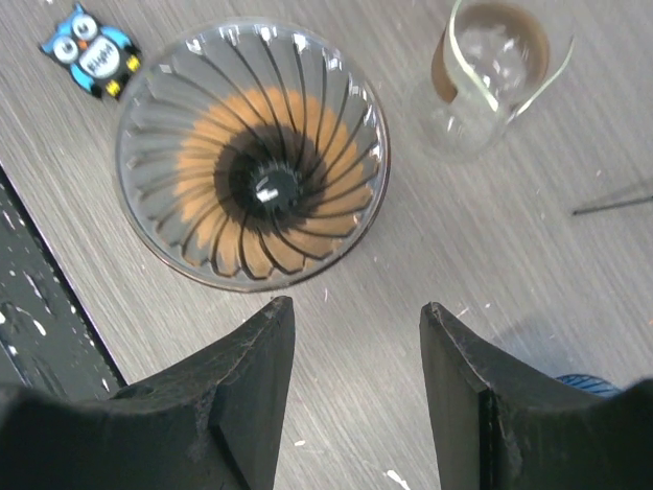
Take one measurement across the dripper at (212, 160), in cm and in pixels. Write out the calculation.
Physical size: about 10.8 cm
Edge pixels: (116, 171), (387, 141)
Apparent size = sqrt((387 - 116)^2 + (171 - 141)^2) = 273 px
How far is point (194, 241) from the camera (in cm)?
19.0
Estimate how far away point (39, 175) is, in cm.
36.4
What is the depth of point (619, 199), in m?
0.395
